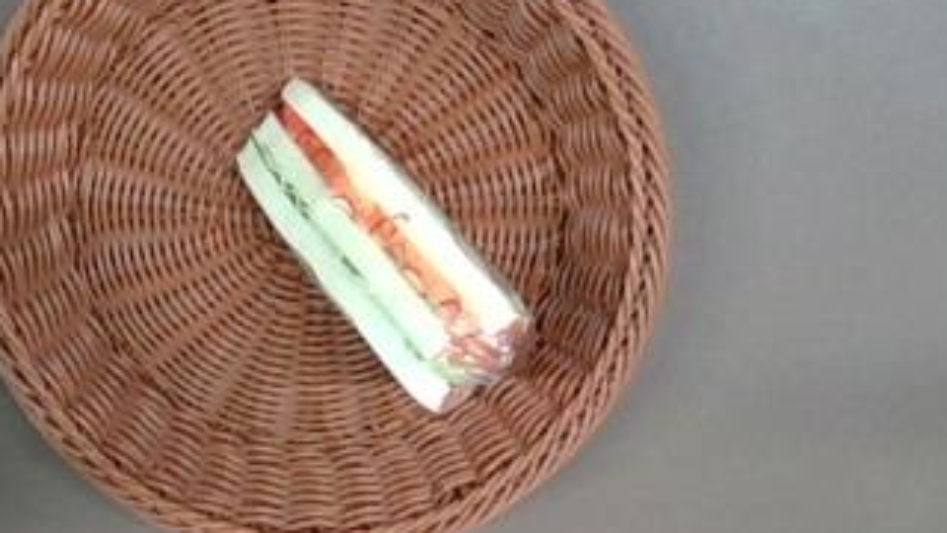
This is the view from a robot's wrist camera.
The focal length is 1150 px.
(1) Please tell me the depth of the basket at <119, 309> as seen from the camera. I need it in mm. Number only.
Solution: 527
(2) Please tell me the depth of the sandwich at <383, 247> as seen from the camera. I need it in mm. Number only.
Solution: 432
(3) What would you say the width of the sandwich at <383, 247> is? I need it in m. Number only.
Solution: 0.053
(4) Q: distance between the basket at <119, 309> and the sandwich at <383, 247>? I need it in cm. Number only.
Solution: 15.2
